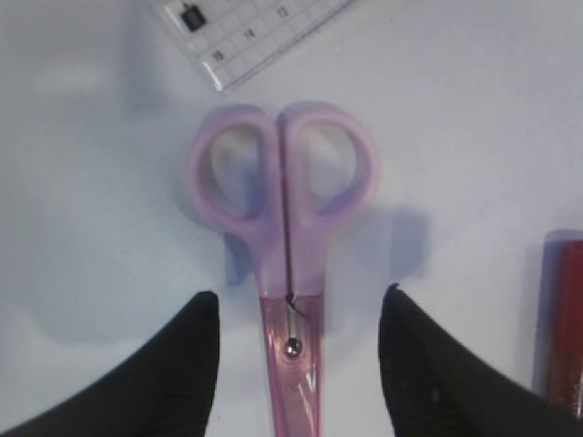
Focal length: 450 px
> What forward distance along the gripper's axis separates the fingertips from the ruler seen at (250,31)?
roughly 2 cm
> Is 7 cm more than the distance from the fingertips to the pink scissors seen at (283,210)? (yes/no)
yes
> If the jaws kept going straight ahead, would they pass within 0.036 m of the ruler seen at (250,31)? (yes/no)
no
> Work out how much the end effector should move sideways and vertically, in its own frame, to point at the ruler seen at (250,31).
left 1 cm, up 7 cm
